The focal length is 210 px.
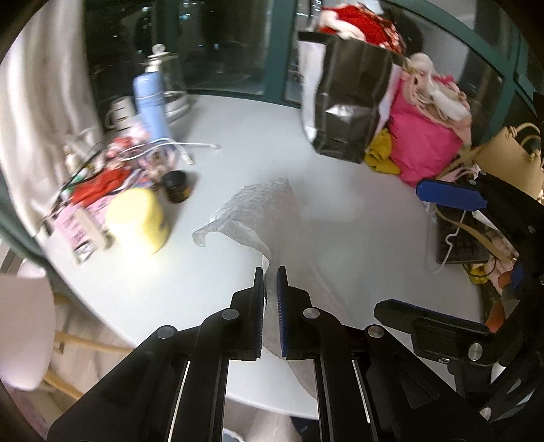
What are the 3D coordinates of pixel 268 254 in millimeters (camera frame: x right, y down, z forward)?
(-1, 19, 116)

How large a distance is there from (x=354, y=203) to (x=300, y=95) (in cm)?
50.2

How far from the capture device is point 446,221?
0.35 m

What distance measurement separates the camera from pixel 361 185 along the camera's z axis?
43.9cm

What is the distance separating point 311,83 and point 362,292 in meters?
0.45

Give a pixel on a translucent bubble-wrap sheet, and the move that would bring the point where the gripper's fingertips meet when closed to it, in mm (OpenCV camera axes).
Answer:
(258,211), offset (-7, -40, -3)

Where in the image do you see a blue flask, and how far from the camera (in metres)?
[151,102], 0.334 metres

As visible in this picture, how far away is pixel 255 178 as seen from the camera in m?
0.41

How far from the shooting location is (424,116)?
33.8 centimetres

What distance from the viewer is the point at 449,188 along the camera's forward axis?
0.363 ft

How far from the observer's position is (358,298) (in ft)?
0.89

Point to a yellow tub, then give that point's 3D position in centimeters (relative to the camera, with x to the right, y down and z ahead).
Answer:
(139, 221), at (-16.7, 0.1, 23.0)

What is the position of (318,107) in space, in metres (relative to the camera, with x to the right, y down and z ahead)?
(0.107, -0.260, 0.426)

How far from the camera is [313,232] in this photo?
341 mm

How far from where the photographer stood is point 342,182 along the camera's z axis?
0.44 m

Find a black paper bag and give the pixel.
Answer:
(350, 102)

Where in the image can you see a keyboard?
[459,238]

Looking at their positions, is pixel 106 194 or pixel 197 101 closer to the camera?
pixel 106 194

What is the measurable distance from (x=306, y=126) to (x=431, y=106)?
13.26 inches

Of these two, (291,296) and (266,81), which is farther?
(266,81)

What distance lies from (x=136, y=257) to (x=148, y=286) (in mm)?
56

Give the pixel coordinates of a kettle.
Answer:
(167, 82)
